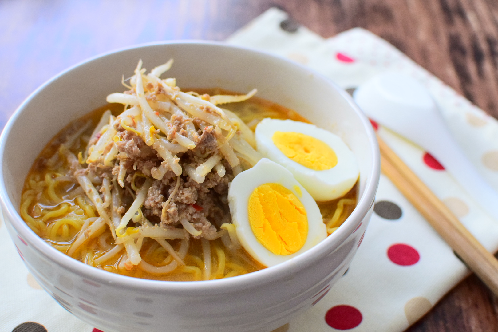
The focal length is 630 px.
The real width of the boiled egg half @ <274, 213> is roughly 0.04 m.
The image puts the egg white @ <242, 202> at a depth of 0.27 m.
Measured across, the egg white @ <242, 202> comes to 0.04 m.
